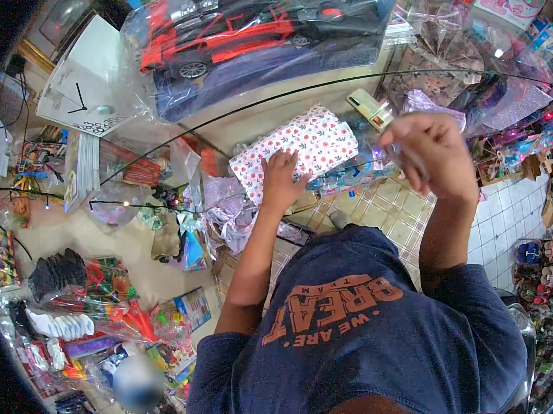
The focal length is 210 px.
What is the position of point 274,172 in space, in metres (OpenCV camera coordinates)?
(-0.004, -0.083, 0.507)

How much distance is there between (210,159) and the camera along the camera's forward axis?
78.0cm

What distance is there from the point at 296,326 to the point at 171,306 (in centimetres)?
104.9

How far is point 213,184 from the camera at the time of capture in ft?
2.84

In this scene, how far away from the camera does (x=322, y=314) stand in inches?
10.20

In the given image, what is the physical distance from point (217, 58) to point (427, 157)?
0.738 ft

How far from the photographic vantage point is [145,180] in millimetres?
597

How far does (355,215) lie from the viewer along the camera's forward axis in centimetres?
139.5

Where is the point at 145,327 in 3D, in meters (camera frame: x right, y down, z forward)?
(-0.539, 0.475, 0.627)

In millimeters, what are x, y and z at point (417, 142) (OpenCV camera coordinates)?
(132, -62, 162)

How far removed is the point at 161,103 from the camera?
0.584ft

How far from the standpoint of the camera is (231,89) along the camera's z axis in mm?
185

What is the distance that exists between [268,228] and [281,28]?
0.39m

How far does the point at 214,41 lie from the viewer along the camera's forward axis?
5.62 inches

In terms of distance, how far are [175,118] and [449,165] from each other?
29.1 centimetres

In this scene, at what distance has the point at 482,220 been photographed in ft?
3.90
